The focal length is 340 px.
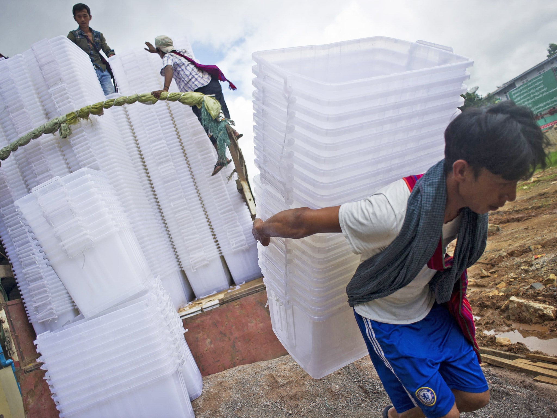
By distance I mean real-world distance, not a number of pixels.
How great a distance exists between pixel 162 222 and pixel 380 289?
7.81 feet

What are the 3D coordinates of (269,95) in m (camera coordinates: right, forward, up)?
(-0.04, 1.36, 0.45)

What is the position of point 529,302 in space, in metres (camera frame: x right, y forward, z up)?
(1.83, 2.47, -0.68)

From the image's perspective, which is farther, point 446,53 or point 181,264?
point 181,264

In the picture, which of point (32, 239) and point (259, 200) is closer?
point (259, 200)

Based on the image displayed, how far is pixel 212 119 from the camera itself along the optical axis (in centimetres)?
267

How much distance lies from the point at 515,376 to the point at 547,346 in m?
0.42

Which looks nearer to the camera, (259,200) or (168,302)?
(259,200)

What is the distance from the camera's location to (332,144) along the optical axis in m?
1.19

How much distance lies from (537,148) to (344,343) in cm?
116

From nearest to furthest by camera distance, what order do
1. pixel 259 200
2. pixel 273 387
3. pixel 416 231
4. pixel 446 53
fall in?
1. pixel 416 231
2. pixel 446 53
3. pixel 259 200
4. pixel 273 387

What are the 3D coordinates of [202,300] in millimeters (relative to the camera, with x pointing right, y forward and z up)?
(-678, 3010, -810)

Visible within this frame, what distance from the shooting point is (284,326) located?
1.86m

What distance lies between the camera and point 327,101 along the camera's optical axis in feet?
3.73

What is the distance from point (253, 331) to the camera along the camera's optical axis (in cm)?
288

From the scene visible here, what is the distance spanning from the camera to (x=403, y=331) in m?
1.29

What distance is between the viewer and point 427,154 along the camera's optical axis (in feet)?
4.83

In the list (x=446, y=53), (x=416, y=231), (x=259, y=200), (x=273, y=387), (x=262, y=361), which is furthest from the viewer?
(x=262, y=361)

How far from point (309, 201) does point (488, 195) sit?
1.96 feet

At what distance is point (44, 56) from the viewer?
2.81m

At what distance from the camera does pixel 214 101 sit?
8.88 feet

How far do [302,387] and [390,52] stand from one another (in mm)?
2036

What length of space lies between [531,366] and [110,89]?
4230 millimetres
